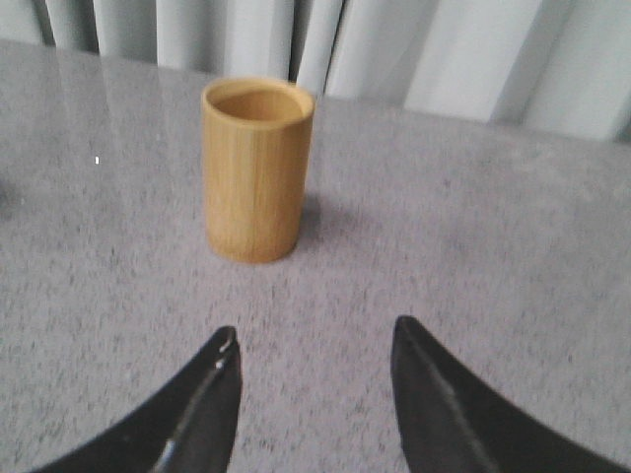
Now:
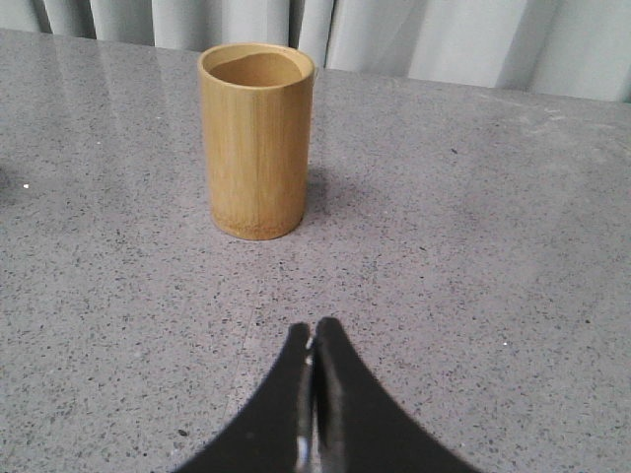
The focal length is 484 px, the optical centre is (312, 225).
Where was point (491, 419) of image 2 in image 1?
hidden
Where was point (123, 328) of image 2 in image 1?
[114, 348]
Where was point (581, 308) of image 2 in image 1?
[564, 345]
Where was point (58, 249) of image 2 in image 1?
[52, 267]
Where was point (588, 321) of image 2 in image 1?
[570, 359]
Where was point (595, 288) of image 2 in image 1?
[578, 325]
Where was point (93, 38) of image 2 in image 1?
[96, 53]
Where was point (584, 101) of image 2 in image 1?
[573, 139]
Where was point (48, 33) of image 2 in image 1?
[51, 44]
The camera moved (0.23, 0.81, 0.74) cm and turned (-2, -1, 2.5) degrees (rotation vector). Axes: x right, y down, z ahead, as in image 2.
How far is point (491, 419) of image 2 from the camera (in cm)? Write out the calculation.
Match in image 1: hidden, so can't triangulate
Estimated depth ≈ 28.2 cm
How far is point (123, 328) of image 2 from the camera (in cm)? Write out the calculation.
Match in image 1: (114, 348)
Lens distortion: small
Without the rotation = (114, 348) rotated by (2, 1, -2.5) degrees = (130, 338)
Parallax in y = 338 − 328 = 10 px
Pixels from centre = 338 − 225 = 113 px
Depth = (focal length × move down − pixels from centre × move ahead) ÷ parallax = (484 × 0.81 − 113 × 0.74) ÷ 10 = (392.04 − 83.62) ÷ 10 = 308.42 ÷ 10 = 30.8 cm
